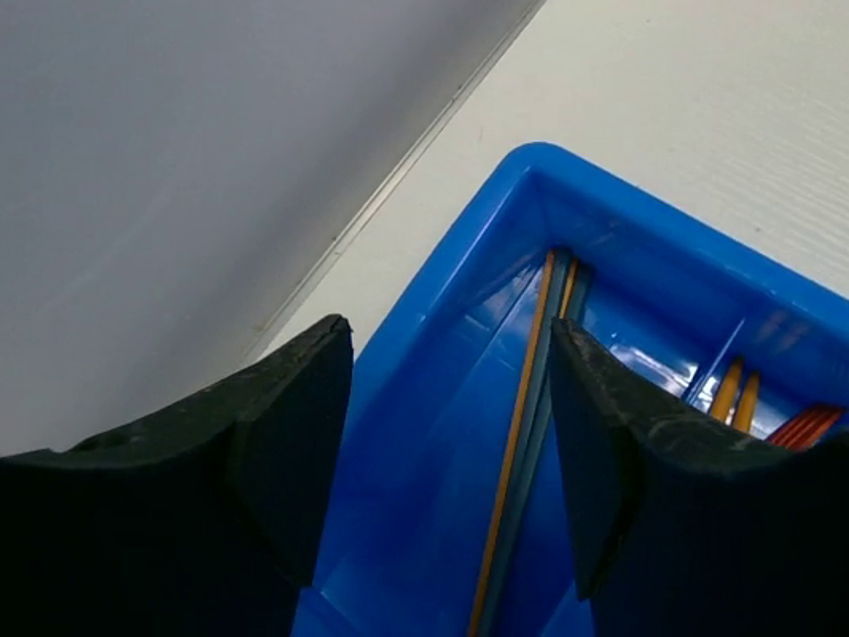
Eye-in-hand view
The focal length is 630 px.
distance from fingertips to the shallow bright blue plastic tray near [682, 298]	0.113 m
